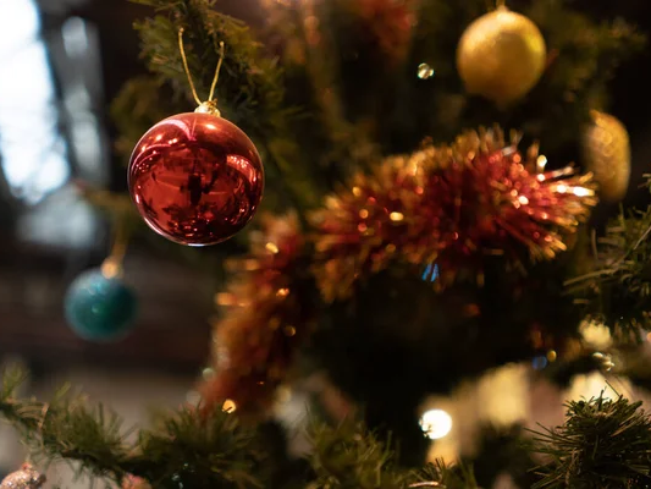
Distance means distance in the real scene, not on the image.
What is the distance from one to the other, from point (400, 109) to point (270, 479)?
365mm

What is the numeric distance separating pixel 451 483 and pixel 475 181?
0.67ft

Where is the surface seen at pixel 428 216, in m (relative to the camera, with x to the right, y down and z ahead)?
(0.07, -0.02, 0.45)

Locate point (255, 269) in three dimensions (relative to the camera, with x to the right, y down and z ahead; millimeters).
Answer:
(-60, 21, 539)

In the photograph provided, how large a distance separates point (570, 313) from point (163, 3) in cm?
37

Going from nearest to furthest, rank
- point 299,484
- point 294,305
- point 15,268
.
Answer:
point 299,484, point 294,305, point 15,268

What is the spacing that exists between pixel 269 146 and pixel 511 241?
0.20 meters

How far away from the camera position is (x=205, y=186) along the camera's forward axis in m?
0.35

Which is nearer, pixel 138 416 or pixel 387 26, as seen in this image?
pixel 387 26

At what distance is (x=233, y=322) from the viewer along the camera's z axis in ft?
1.80

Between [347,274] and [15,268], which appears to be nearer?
[347,274]

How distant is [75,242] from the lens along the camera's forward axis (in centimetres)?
174

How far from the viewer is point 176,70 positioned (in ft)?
1.42

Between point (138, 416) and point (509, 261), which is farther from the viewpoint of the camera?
point (138, 416)

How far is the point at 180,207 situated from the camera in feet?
1.17

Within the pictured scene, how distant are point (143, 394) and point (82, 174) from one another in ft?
2.83

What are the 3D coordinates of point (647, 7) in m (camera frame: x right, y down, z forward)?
(0.49, -0.36, 0.96)

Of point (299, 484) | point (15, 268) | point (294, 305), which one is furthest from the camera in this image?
point (15, 268)

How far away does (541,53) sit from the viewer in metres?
0.51

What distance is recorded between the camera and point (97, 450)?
39 centimetres

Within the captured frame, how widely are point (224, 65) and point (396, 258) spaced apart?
0.65 feet

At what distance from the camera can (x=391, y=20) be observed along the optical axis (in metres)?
0.62

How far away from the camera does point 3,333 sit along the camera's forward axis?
183cm
